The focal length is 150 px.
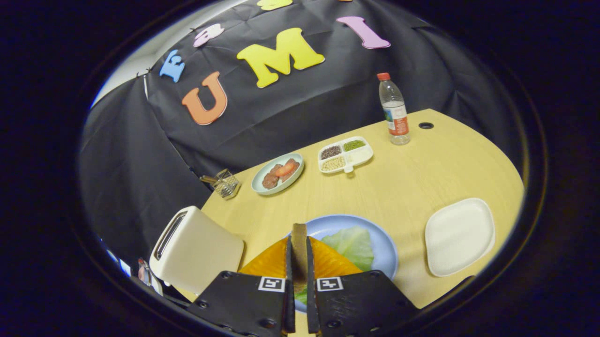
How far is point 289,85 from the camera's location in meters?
0.60

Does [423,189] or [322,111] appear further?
[322,111]

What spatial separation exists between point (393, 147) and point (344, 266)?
42.3cm

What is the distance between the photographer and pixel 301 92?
0.61 m

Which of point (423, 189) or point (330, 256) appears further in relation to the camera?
point (423, 189)

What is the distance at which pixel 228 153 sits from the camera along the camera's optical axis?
80.0 cm

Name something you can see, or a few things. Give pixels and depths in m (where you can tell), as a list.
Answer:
- small wire holder (225, 183)
- water bottle (393, 110)
- blue plate (384, 243): 0.174 m
- toaster (197, 250): 0.170 m
- white tray (461, 236)
- leafy greens (352, 245): 0.187 m

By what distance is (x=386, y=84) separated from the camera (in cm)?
27.5

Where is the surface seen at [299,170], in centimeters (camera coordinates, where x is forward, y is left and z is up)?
(45.2, 1.4, 0.5)

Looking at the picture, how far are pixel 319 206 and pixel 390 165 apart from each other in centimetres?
21.1

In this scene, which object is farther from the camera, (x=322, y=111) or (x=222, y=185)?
(x=322, y=111)

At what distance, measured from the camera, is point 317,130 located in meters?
0.72

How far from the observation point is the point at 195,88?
56.0cm

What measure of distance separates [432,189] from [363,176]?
177 millimetres

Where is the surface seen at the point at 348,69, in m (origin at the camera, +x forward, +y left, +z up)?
(0.515, -0.206, 0.540)

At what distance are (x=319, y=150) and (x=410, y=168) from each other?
352 millimetres

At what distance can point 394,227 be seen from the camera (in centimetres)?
20.5

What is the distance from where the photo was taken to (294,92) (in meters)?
0.62
